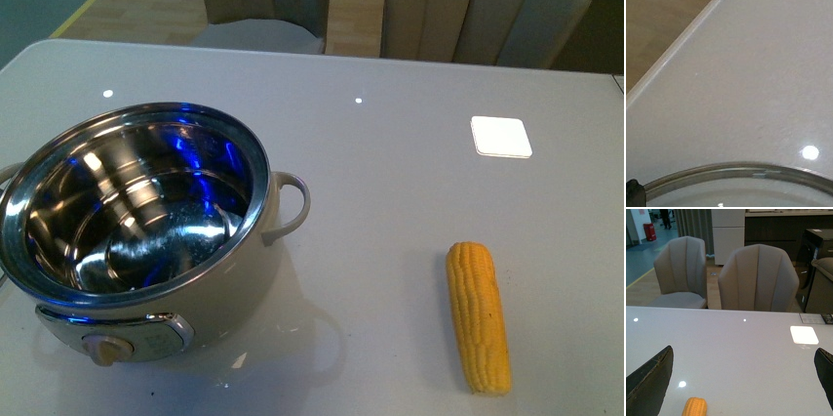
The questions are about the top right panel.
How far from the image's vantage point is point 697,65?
1.081 feet

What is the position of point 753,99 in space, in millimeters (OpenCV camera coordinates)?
(18, -3, 307)

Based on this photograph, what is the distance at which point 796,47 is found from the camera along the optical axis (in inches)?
13.40

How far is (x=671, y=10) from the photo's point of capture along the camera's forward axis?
61.17 inches

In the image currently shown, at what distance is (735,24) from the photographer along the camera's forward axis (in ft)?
1.17

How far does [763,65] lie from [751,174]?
10.6cm

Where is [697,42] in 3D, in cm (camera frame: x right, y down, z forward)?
(-2.5, -4.9, 34.5)

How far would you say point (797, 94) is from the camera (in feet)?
1.01

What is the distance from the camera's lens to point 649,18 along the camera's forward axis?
1.53m

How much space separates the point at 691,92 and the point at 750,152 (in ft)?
0.22

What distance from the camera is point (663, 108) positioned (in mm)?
305

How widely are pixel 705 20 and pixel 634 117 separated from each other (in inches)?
4.37

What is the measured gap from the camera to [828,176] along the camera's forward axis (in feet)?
0.85

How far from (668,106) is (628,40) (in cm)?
120.3

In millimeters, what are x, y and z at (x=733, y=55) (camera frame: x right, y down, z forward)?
(4, -38, 336)

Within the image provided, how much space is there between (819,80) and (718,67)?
7.8cm

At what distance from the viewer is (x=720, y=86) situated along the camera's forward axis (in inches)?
12.45
